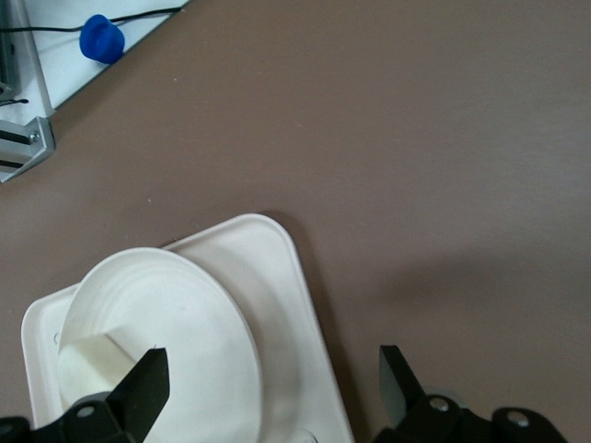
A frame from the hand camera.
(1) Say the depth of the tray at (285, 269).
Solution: 256 millimeters.
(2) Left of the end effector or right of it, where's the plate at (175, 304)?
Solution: Left.
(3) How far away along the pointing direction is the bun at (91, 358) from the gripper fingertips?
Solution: 120 millimeters.
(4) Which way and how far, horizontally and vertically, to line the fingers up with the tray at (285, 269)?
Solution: 3 millimeters right, 16 millimeters up.
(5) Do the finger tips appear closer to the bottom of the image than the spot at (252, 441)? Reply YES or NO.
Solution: NO.
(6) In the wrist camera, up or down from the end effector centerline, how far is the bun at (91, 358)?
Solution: 65 millimeters down.
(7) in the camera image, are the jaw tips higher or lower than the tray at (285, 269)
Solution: Lower.
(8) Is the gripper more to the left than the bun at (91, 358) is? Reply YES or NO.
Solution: NO.
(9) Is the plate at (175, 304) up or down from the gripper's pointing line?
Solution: Down.
